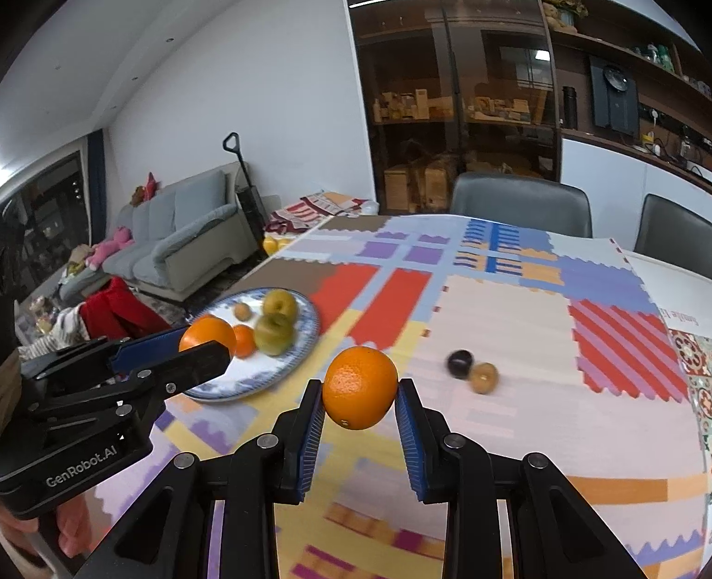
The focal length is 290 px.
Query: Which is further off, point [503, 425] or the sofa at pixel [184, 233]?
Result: The sofa at pixel [184, 233]
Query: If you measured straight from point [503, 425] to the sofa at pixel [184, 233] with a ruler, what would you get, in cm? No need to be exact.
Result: ~191 centimetres
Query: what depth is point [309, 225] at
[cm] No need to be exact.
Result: ~140 centimetres
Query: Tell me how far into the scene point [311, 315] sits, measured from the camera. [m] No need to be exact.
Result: ~0.36 metres
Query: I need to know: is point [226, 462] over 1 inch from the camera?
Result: Yes
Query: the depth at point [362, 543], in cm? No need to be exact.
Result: ~14 centimetres
